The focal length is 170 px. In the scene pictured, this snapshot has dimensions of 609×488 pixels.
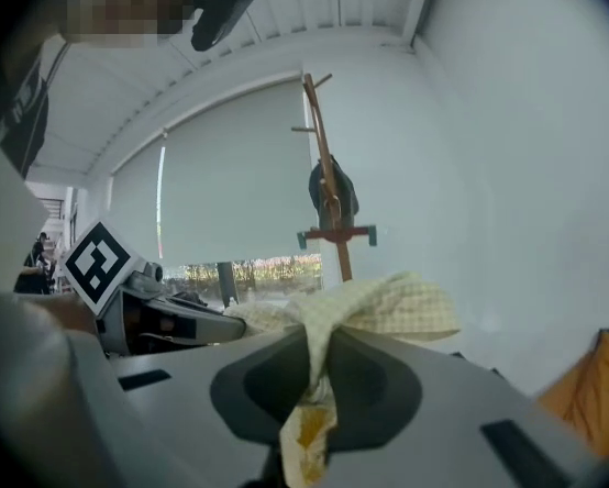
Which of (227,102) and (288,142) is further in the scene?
(227,102)

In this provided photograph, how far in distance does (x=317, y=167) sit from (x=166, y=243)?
1.808m

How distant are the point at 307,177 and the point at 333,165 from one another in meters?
0.736

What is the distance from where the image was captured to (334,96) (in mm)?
949

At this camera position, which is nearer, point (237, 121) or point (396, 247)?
point (396, 247)

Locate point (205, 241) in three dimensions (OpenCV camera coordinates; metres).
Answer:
(-0.883, -0.027, 1.382)

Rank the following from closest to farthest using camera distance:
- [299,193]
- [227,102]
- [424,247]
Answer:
[424,247], [299,193], [227,102]

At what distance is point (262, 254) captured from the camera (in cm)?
125.5

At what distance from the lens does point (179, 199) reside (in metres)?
1.473

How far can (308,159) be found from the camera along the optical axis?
118.9cm

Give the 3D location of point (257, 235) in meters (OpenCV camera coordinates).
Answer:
(-0.358, -0.063, 1.264)

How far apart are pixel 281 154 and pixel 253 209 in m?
0.487

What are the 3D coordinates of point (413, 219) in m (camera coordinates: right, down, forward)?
(0.632, -0.147, 0.853)

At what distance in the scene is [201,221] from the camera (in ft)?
4.571

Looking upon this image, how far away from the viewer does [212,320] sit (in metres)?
0.136

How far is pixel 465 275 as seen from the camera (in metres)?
0.760

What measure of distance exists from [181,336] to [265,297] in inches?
54.66

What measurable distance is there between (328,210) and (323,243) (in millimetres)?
483

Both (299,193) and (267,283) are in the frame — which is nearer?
(299,193)

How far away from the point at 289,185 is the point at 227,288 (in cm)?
101.5

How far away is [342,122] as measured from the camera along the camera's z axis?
940mm

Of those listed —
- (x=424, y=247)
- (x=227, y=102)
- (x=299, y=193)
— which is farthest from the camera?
(x=227, y=102)

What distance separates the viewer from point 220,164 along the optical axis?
135.6 centimetres
